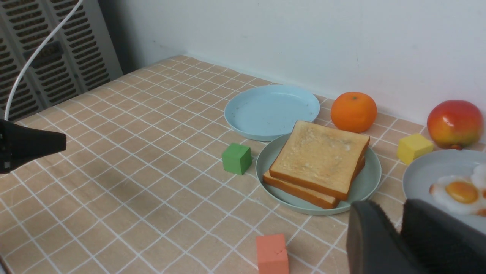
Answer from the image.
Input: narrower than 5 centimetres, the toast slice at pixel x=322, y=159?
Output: nope
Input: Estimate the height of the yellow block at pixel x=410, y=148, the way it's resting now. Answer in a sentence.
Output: The yellow block at pixel x=410, y=148 rises 3.5 centimetres from the table.
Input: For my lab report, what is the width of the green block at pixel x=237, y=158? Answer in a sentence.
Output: The width of the green block at pixel x=237, y=158 is 5.0 centimetres.
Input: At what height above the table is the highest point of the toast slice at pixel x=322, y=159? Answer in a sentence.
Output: Measured up from the table, the highest point of the toast slice at pixel x=322, y=159 is at 5.2 centimetres.
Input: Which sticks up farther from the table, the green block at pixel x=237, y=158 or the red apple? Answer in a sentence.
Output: Of the green block at pixel x=237, y=158 and the red apple, the red apple is taller.
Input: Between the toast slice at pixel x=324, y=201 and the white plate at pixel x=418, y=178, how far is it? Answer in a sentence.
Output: In the real scene, the white plate at pixel x=418, y=178 and the toast slice at pixel x=324, y=201 are separated by 14.7 centimetres, point to point.
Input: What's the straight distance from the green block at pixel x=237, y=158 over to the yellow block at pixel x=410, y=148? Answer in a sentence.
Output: The yellow block at pixel x=410, y=148 lies at a distance from the green block at pixel x=237, y=158 of about 26.0 centimetres.
